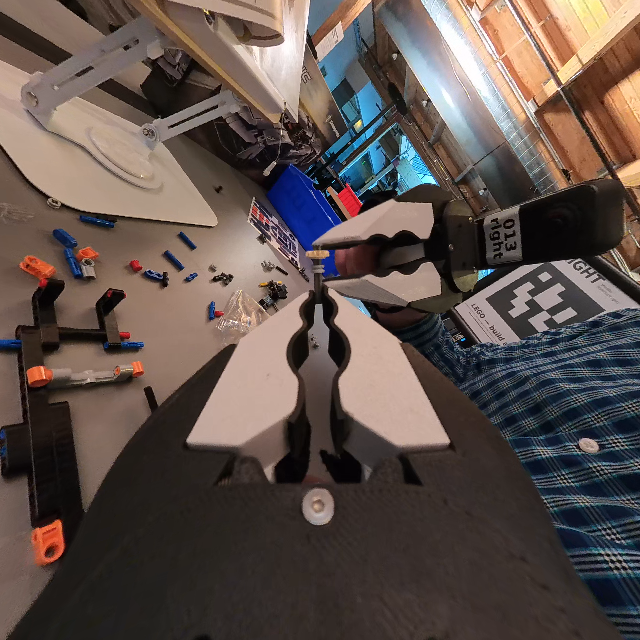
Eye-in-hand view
Now determine: pixel column 24, row 211 or pixel column 248, row 327, which is farther from the camera?
Answer: Pixel column 248, row 327.
If I'm looking through this camera, how far away is pixel column 247, row 116? Round it.
Answer: 0.53m.
Pixel column 204, row 25 is how far from the camera? Round it.
Answer: 0.18m.
From where this photo was taken, how far away is pixel column 536, row 399? Round it.
Answer: 0.26m.
